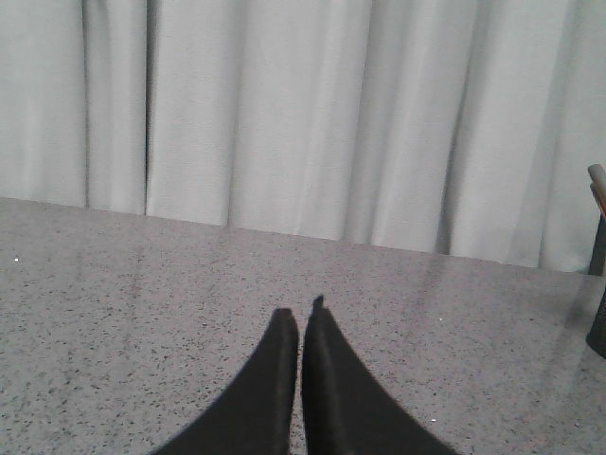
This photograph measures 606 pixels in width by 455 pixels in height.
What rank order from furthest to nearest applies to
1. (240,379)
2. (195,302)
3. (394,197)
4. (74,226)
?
(394,197) → (74,226) → (195,302) → (240,379)

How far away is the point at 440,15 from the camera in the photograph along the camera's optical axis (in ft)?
1.899

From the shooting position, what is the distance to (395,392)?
0.327m

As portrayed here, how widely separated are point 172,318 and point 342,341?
0.312 meters

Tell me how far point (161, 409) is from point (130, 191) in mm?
373

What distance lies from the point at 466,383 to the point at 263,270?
22.7 cm

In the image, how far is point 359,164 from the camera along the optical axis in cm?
63.2

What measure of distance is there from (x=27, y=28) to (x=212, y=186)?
0.275 m

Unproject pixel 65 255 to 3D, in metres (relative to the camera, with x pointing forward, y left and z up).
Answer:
(0.456, 0.232, -0.048)

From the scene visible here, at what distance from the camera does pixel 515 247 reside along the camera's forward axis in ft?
2.144

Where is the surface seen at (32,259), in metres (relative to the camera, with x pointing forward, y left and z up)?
(0.439, 0.254, -0.049)

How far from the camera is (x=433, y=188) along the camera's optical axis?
2.095ft

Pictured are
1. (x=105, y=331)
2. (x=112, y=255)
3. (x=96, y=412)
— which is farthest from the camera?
(x=112, y=255)

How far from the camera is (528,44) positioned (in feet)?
1.905

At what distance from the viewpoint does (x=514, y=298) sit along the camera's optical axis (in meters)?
0.534

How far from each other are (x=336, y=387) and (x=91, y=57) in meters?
0.588

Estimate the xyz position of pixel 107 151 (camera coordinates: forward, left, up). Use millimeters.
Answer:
(584, 246, 69)

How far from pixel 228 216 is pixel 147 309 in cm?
26.1

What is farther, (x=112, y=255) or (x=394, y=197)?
(x=394, y=197)

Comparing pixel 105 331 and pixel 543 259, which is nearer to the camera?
pixel 105 331

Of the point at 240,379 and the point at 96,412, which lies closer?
the point at 240,379

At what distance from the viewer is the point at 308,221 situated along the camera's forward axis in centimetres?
62.0

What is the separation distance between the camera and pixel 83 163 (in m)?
0.587
